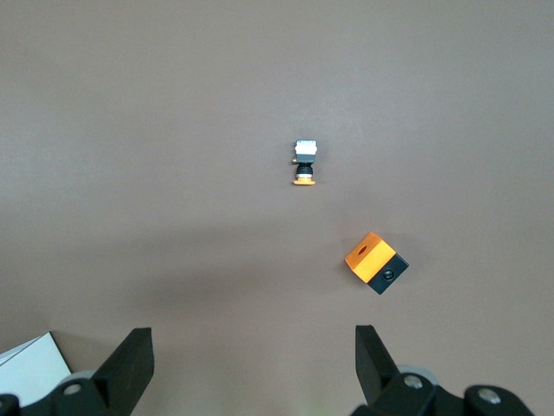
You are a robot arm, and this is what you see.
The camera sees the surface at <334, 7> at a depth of 0.590 m.
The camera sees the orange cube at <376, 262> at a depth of 0.569 m.
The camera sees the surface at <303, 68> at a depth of 0.604 m.
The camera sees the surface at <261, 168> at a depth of 0.627 m.
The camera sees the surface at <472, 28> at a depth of 0.591 m.
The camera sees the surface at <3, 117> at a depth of 0.623 m.
